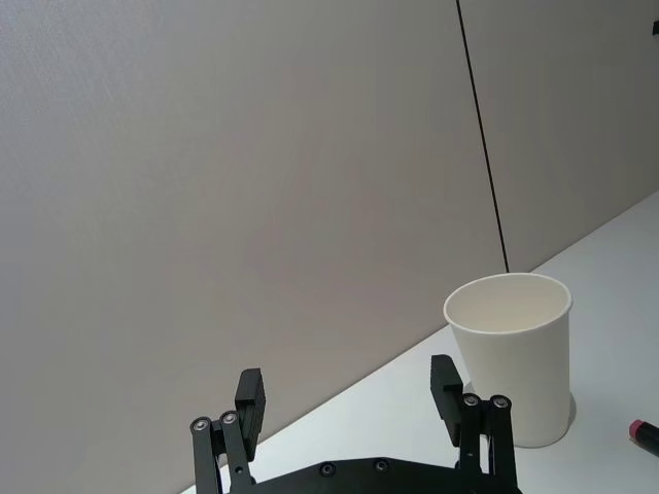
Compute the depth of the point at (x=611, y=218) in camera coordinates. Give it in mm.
638 mm
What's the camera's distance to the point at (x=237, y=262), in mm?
363 mm
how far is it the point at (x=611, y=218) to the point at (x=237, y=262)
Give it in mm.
598 mm
